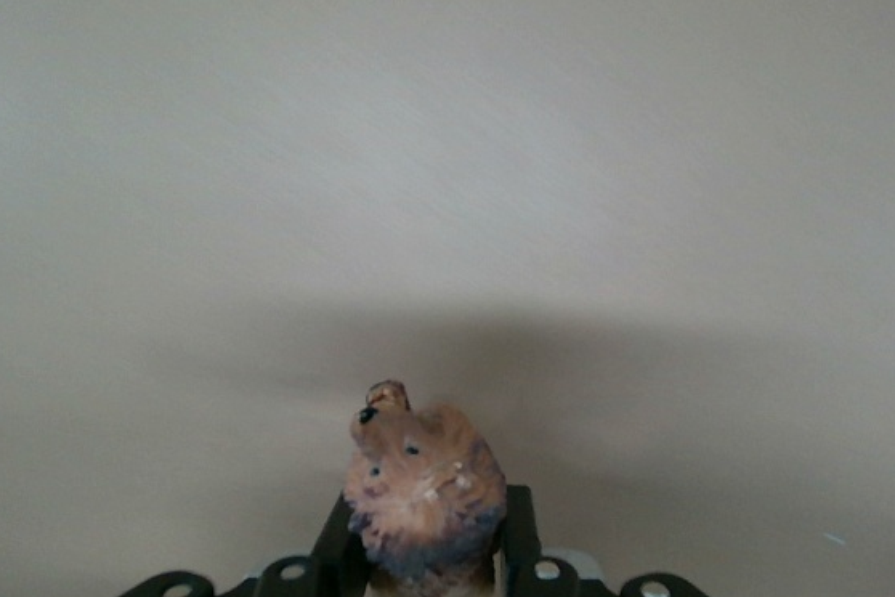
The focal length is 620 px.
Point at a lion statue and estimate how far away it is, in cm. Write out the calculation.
Position in the image: (424, 498)
Opposite edges: (350, 523), (502, 523)
Size in pixels = 502 - 350 = 152 px
Physical size ≈ 3.2 cm
Depth = focal length × physical size / size in pixels = 620 × 3.2 / 152 = 13.1 cm
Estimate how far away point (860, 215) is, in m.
0.214
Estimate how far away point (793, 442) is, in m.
0.220
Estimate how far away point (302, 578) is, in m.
0.115
